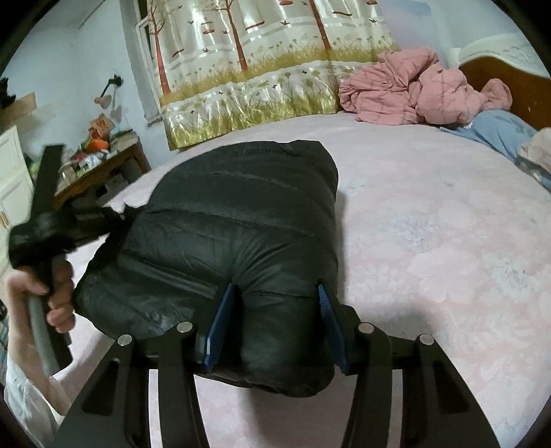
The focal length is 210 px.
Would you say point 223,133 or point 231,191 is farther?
point 223,133

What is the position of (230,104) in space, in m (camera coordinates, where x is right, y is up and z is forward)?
(-0.280, 0.798, 1.126)

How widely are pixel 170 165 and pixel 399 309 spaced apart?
114.5 cm

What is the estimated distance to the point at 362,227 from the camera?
9.63 inches

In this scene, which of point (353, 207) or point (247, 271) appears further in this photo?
point (353, 207)

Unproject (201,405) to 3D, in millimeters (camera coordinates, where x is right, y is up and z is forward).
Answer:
(-56, -130, 115)

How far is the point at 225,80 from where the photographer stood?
1035 mm

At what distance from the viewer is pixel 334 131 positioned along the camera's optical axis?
70.3 cm

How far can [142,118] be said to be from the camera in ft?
4.230

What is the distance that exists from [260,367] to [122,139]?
1.876 metres

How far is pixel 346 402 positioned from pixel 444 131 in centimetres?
85.5

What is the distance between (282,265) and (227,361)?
0.059m

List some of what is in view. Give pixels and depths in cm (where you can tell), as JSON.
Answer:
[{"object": "pink bed sheet", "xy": [430, 223], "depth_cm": 21.6}, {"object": "blue cloth", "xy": [495, 131]}, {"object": "tree-print curtain", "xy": [258, 69], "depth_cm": 97.7}, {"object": "cluttered wooden side table", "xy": [100, 162], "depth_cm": 110.8}, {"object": "wooden headboard", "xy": [509, 75]}, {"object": "crumpled pink quilt", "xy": [406, 92], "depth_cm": 62.6}]

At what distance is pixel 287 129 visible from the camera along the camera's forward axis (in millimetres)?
888

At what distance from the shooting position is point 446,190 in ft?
0.847

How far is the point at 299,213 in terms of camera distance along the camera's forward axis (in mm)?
142

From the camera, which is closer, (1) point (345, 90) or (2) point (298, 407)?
(2) point (298, 407)

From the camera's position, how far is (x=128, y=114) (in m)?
1.263
